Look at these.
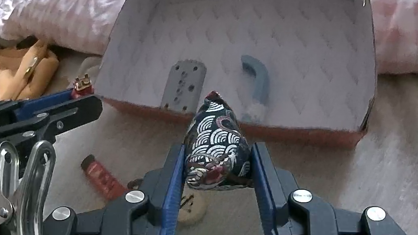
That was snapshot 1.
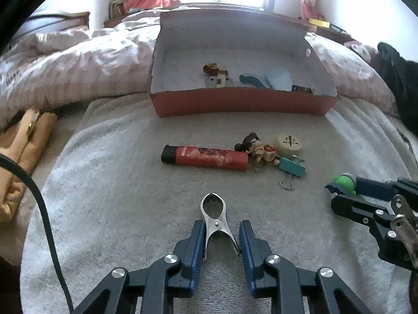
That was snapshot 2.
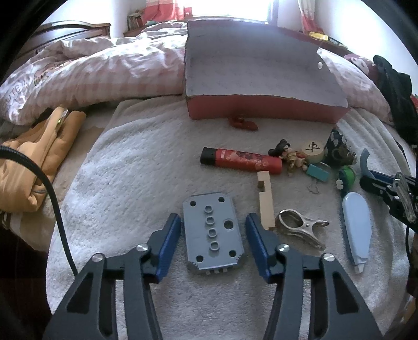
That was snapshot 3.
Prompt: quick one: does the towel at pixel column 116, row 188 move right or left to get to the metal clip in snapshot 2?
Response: right

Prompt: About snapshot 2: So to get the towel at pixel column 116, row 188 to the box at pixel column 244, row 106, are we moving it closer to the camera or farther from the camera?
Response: farther

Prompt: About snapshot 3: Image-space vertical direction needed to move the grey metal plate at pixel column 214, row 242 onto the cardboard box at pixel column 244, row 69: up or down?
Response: up

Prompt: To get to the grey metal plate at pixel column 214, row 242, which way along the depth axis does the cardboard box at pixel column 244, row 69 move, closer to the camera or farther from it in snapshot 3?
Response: closer

